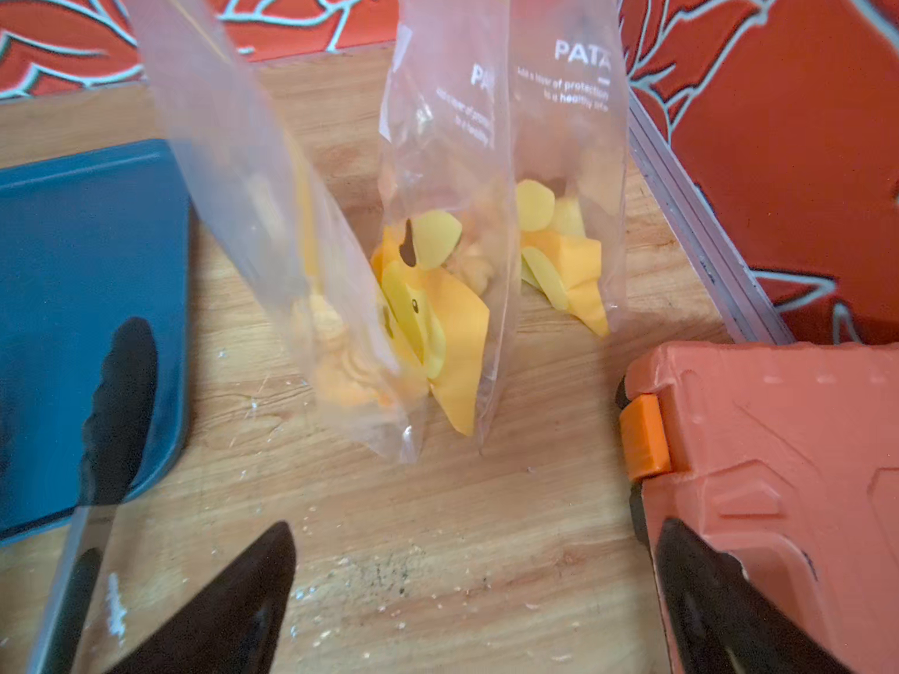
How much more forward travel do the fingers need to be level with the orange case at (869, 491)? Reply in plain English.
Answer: In the gripper's forward direction, the gap from the tips to the orange case at (869, 491) measures 5.8 centimeters.
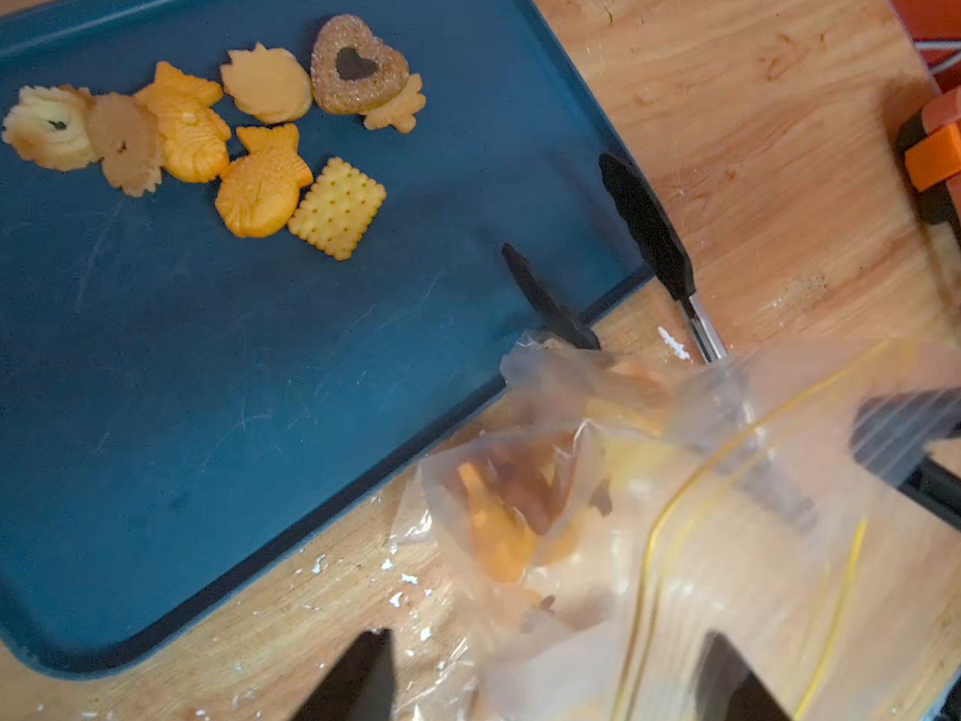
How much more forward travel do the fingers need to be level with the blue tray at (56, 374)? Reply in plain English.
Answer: In the gripper's forward direction, the gap from the tips to the blue tray at (56, 374) measures 13.8 centimeters.
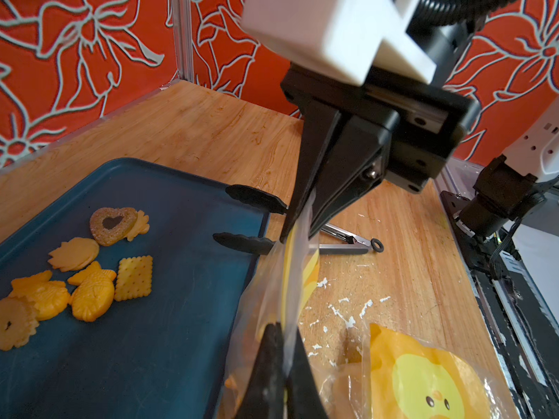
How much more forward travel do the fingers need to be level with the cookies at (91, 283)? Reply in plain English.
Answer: In the gripper's forward direction, the gap from the tips to the cookies at (91, 283) measures 11.6 centimeters.
